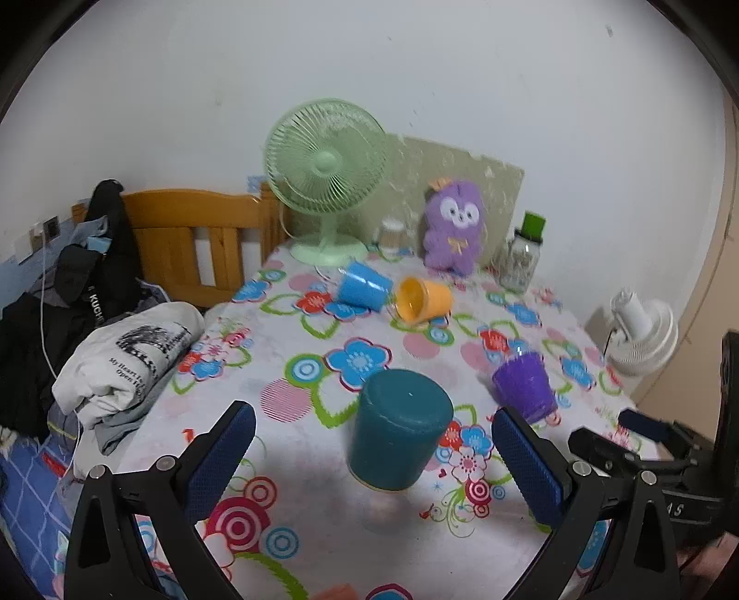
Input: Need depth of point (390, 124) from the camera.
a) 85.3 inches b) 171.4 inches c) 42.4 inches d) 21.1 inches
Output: d) 21.1 inches
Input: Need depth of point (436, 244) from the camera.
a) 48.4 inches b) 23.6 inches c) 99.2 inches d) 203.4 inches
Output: b) 23.6 inches
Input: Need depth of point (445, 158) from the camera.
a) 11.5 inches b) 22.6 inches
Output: b) 22.6 inches
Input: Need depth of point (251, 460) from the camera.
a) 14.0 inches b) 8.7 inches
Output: b) 8.7 inches
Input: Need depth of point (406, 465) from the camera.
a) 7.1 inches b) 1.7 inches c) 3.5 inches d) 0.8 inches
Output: a) 7.1 inches
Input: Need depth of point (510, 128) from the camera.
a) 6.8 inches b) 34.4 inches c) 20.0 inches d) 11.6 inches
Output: c) 20.0 inches
